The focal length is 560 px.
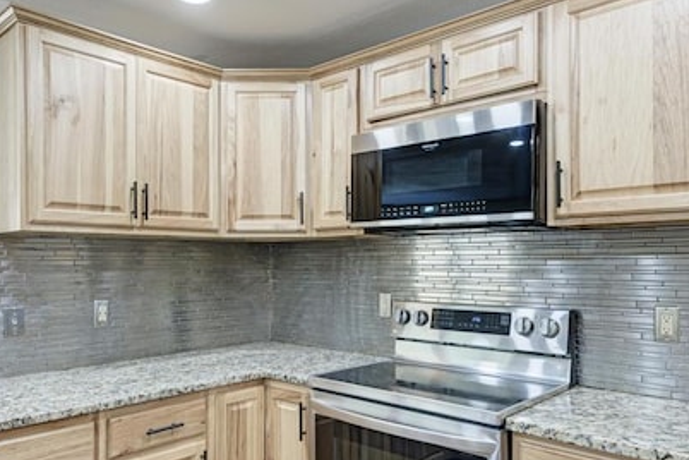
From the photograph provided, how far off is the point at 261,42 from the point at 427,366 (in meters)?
1.65

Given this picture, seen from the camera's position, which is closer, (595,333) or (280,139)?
(595,333)

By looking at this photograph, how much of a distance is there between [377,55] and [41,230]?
4.84 feet

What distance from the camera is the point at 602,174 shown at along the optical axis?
1855mm

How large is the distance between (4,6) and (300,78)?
1.24 metres

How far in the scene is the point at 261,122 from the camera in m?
2.57

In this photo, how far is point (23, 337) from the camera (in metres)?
2.08

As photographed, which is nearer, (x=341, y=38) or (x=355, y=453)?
(x=355, y=453)

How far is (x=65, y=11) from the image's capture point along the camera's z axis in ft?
7.29

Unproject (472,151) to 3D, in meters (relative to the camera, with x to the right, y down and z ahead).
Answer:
(0.44, -0.27, 2.05)

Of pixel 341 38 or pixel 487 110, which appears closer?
pixel 487 110

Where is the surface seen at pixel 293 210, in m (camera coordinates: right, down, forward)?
(-0.24, -0.09, 2.56)

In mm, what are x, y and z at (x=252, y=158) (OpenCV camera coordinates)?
(-428, -325, 2569)

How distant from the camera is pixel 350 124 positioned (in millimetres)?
2455

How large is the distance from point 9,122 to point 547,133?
185cm

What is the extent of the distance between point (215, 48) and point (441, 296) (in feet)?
5.19

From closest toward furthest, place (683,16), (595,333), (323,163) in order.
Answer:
(683,16)
(595,333)
(323,163)

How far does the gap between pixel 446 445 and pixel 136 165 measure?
154cm

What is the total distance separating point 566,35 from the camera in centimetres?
194

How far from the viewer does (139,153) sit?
2.21 meters

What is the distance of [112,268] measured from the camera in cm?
243

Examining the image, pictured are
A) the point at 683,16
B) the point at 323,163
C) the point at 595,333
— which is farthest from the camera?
the point at 323,163

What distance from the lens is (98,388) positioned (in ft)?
6.23
